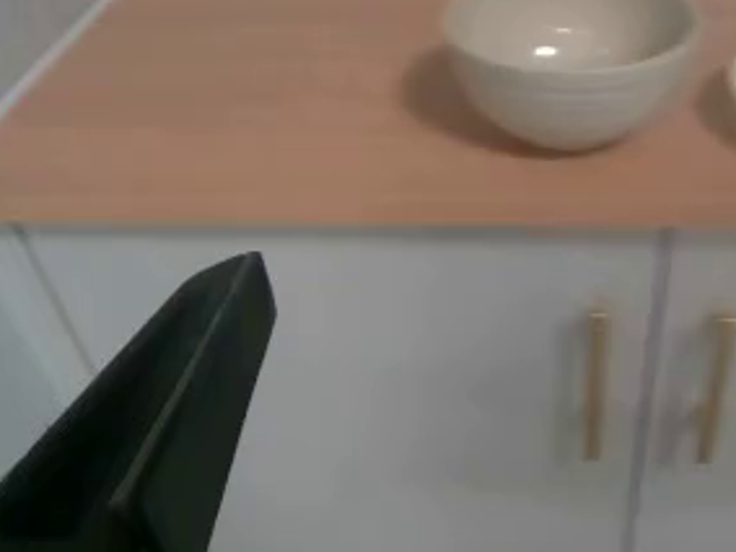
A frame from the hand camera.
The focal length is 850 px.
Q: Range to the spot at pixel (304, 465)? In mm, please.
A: 678 mm
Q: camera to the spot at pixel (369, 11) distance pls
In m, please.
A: 0.668 m
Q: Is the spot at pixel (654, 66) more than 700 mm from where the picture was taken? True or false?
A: false
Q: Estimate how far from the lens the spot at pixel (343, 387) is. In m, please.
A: 0.604 m
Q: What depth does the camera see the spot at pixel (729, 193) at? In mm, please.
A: 441 mm
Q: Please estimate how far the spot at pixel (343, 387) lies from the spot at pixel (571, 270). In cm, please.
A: 19.2 cm
